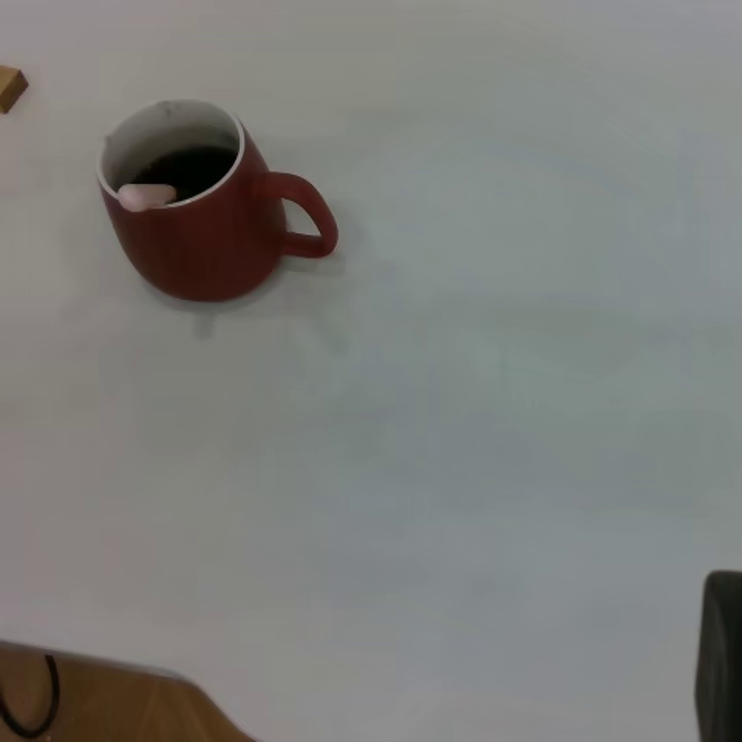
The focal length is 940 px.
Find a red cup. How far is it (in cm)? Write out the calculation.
Pixel: (203, 217)
Endpoints: (165, 101), (254, 288)
Apparent size = √((254 - 165)² + (288 - 101)²) = 207 px
Physical size ≈ 11.7 cm
Distance = focal length × physical size / apparent size = 940 × 11.7 / 207 = 53.1 cm
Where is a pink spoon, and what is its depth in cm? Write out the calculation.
Pixel: (149, 195)
Endpoints: (116, 197), (173, 197)
Apparent size = 173 - 116 = 57 px
Physical size ≈ 3.3 cm
Distance = focal length × physical size / apparent size = 940 × 3.3 / 57 = 54.4 cm
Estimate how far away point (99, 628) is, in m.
0.483
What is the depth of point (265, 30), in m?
0.695
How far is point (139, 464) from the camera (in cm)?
52.7
